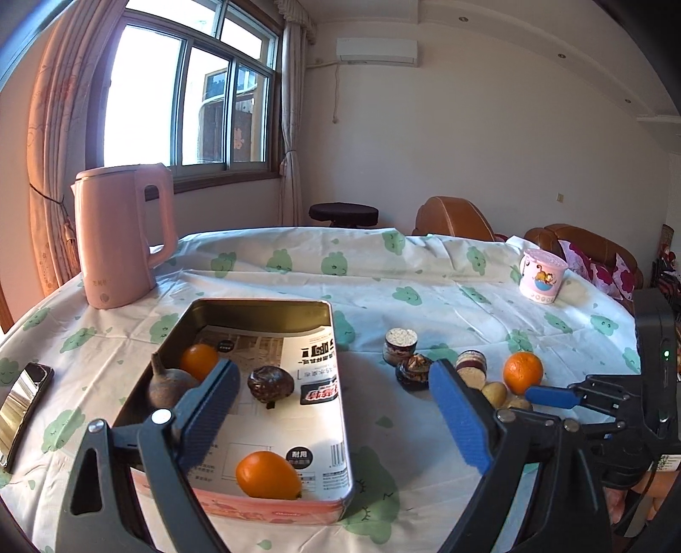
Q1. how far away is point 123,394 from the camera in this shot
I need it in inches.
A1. 6.7 in

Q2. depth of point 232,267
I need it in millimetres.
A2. 404 mm

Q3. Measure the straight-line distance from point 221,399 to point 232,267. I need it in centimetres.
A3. 34.5 cm

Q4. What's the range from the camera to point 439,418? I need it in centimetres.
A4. 18.5 cm

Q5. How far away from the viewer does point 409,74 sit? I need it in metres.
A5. 1.777 m

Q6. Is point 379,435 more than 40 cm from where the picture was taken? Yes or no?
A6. no

